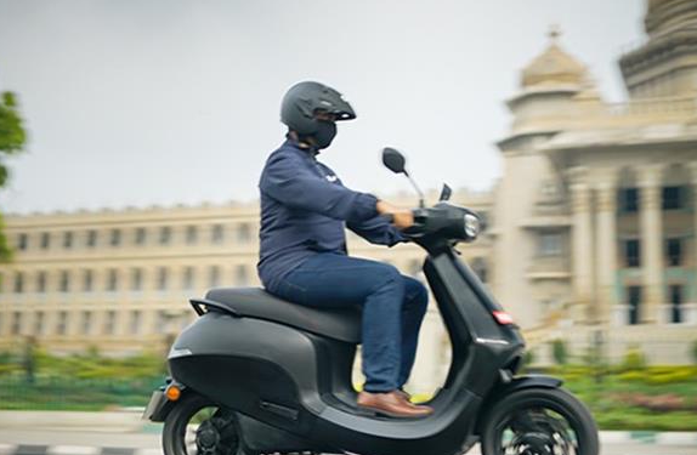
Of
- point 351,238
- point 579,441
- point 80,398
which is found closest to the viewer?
point 579,441

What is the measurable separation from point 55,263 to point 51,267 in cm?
52

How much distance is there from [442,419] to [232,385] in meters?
0.99

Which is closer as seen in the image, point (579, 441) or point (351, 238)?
point (579, 441)

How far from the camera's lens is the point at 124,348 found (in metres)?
68.3

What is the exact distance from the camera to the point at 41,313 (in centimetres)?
7862

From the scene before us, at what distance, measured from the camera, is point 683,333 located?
126 feet

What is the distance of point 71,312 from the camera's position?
76.5 m

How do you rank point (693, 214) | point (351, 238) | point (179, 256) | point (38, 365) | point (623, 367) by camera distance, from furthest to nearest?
point (179, 256)
point (351, 238)
point (693, 214)
point (623, 367)
point (38, 365)

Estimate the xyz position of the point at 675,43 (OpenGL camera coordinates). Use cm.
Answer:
(1416, 799, -4963)

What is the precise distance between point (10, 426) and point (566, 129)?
112 feet

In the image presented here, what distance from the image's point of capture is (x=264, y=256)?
16.7 feet

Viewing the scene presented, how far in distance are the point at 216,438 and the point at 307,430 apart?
24.2 inches

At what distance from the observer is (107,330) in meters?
75.1

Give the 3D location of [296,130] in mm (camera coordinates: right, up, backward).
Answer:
(-231, 434, -5123)

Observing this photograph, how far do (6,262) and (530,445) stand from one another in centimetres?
1625

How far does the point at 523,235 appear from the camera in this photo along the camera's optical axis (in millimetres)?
51453

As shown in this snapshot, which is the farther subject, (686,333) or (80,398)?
(686,333)

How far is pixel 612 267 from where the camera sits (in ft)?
150

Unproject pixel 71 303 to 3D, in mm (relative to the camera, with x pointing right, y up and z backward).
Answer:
(-18491, -5099, -76250)

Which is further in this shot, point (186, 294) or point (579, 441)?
point (186, 294)

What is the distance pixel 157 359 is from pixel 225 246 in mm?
48266

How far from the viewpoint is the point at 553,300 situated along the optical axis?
49911 millimetres
